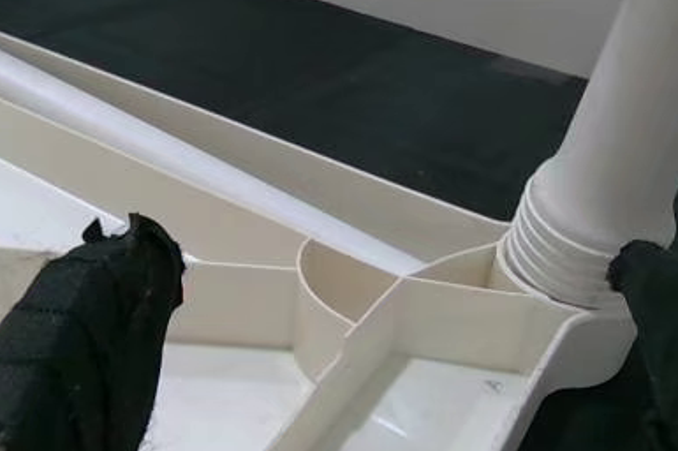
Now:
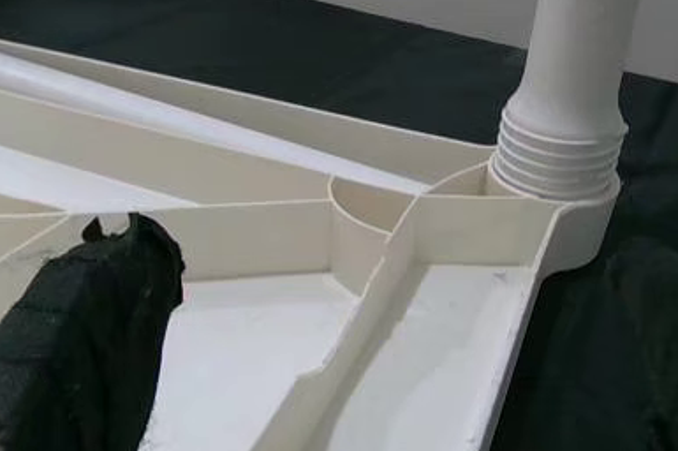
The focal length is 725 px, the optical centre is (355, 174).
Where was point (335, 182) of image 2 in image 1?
moved
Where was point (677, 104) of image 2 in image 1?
hidden
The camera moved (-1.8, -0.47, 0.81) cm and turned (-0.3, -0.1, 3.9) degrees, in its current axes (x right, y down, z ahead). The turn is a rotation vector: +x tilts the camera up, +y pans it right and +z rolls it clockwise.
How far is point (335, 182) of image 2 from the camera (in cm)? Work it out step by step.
Same point in image 1: it moved, so can't triangulate
Estimated depth ≈ 33.0 cm
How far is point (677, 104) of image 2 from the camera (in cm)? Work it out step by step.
Same point in image 1: hidden, so can't triangulate
Estimated depth ≈ 51.7 cm
